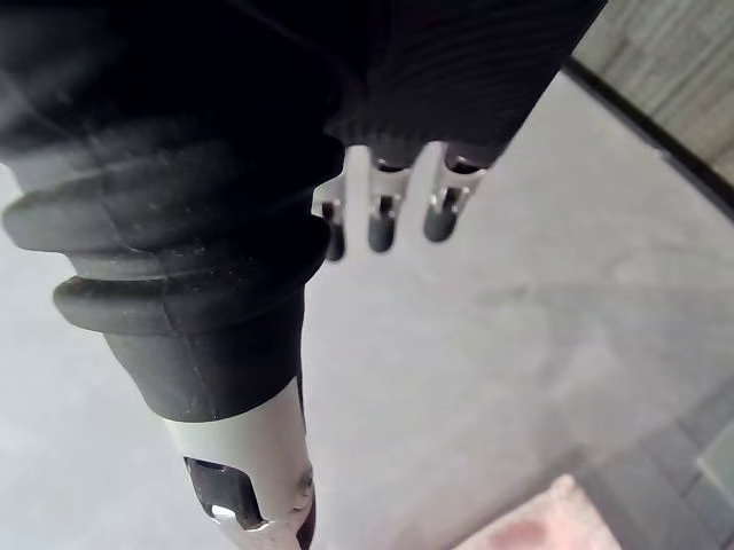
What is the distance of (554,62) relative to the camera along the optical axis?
2.89 inches

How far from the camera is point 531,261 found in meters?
0.498

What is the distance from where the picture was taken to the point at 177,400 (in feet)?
0.231

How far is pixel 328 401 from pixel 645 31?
79.8 centimetres

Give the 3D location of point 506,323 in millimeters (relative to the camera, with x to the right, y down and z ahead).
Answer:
(190, 44, 445)

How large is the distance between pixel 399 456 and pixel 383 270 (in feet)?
0.722

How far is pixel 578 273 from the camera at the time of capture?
501 millimetres

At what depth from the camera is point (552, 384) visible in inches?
16.38

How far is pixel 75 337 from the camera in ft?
1.196

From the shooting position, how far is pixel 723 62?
20.11 inches

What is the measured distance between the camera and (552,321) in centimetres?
45.7

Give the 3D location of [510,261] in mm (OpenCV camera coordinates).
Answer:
(217, -39, 493)

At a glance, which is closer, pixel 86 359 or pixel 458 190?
pixel 458 190

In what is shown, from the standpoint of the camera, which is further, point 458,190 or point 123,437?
point 123,437

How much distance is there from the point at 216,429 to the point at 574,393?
455 millimetres

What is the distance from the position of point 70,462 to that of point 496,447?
41.5 centimetres

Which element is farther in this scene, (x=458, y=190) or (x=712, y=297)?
(x=712, y=297)

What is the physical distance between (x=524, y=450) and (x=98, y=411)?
0.438 m

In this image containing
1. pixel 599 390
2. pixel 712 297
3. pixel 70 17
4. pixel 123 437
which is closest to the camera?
pixel 70 17

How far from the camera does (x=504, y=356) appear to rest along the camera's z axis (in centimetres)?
42.4

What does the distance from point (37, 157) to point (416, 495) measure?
0.384 m

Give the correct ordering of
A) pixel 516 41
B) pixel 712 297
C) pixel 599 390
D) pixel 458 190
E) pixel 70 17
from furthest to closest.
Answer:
pixel 712 297, pixel 599 390, pixel 458 190, pixel 516 41, pixel 70 17

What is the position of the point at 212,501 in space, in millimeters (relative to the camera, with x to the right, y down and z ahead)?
(-36, 52, 85)
